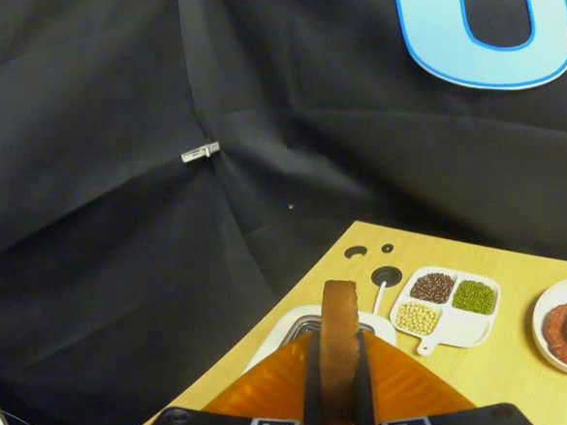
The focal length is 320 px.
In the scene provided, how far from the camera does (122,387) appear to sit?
0.68 metres

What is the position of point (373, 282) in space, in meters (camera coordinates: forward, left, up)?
(0.518, -0.152, -0.139)

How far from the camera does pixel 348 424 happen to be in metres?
0.09

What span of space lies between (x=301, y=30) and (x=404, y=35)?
21.5 cm

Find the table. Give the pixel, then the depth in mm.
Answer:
[518,394], 248 mm

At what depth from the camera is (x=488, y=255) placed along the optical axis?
491 millimetres

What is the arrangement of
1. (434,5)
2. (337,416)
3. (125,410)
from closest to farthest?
(337,416), (434,5), (125,410)

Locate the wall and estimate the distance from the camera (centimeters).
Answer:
(100, 141), 57.2 centimeters

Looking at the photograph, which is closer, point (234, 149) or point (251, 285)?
point (234, 149)

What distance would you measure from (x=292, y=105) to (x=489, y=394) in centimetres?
70.7

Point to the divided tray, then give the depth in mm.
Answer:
(463, 328), 361 mm

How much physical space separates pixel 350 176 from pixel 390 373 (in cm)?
62.3

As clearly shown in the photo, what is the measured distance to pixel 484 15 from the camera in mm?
324

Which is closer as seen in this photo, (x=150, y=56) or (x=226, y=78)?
(x=150, y=56)

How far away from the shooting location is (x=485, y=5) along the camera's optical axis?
0.31 metres

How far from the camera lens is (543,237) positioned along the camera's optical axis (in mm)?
461

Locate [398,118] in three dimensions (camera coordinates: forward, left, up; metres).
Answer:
(0.536, -0.207, 0.202)

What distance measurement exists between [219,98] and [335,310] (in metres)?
0.72

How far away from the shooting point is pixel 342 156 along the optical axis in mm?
670

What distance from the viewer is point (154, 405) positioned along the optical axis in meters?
0.74

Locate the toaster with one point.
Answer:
[295, 328]
